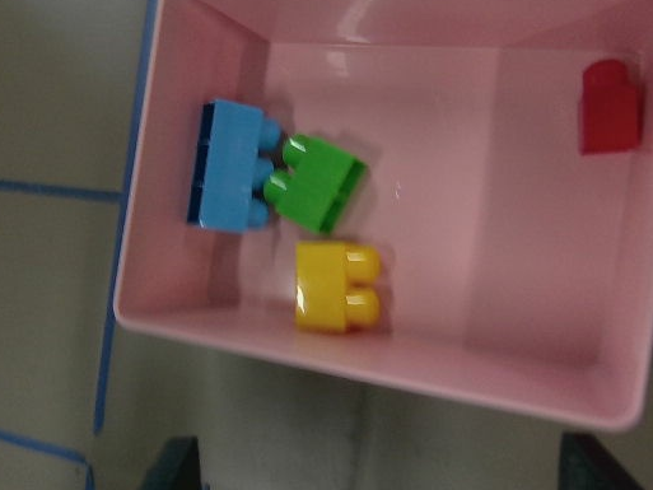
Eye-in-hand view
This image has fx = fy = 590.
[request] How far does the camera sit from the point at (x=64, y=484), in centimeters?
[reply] 53.6
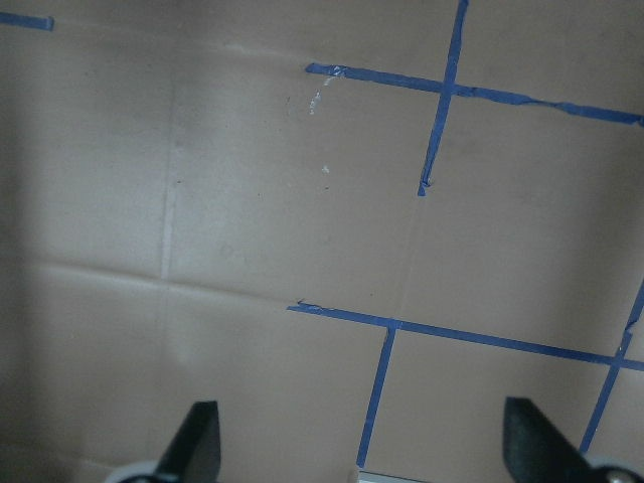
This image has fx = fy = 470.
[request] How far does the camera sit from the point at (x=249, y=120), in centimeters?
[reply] 44.6
